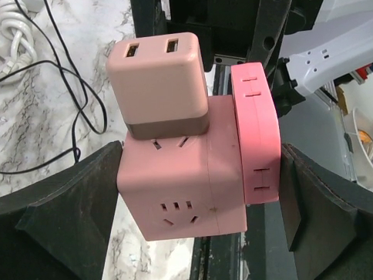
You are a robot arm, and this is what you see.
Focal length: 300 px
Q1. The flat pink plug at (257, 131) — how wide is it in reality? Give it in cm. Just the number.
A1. 1.7

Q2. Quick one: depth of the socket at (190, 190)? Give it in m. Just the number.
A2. 0.138

